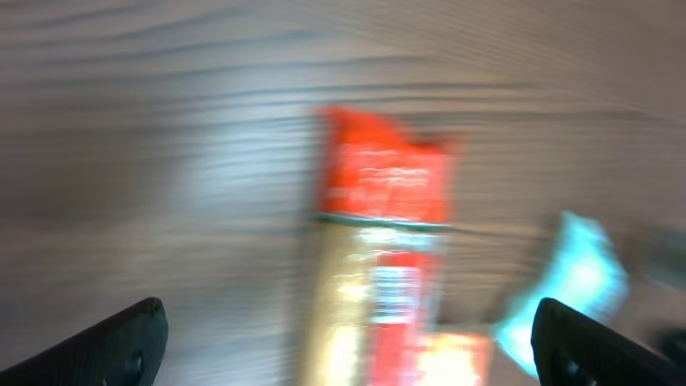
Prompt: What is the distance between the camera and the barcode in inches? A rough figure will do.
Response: 8

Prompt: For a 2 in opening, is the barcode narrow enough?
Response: yes

